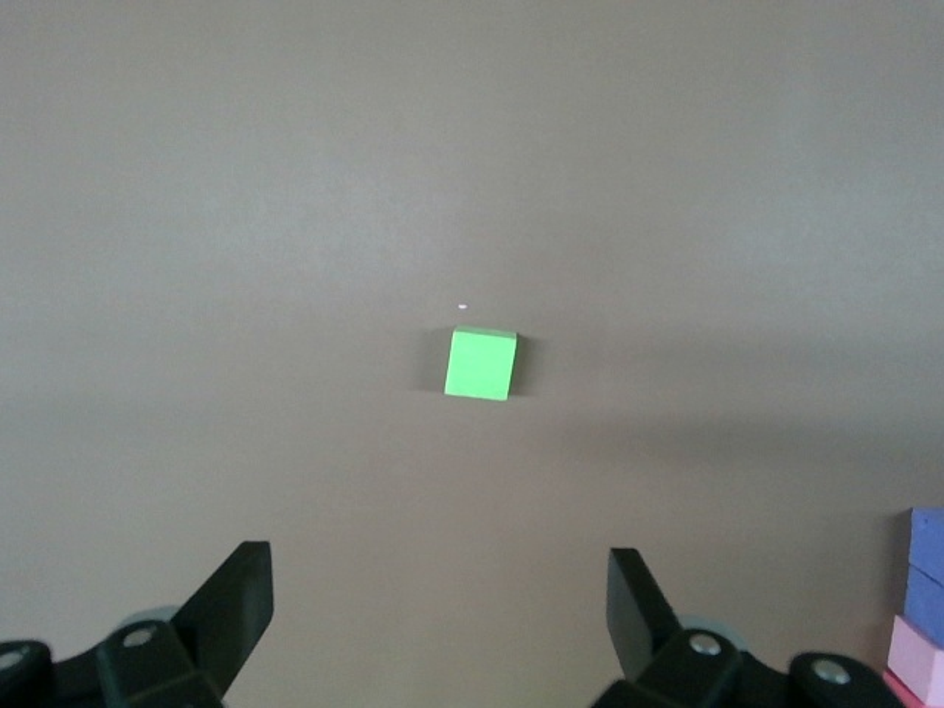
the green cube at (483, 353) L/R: right
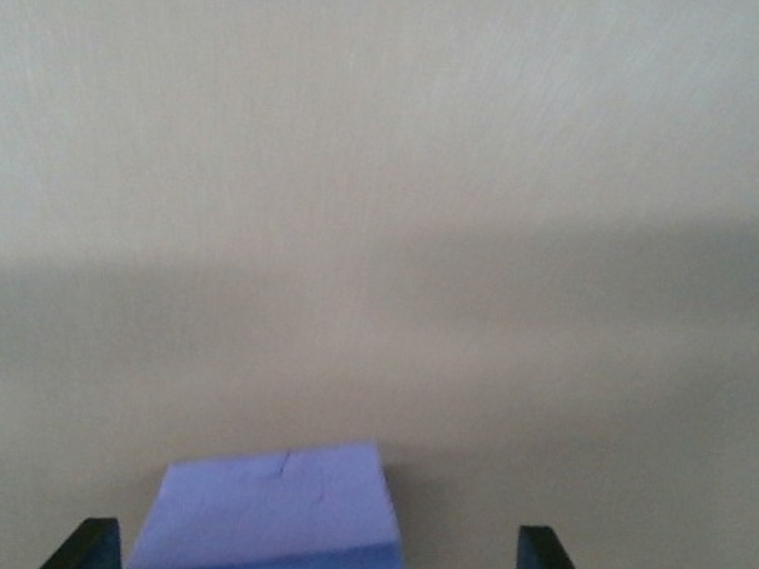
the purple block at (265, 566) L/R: left
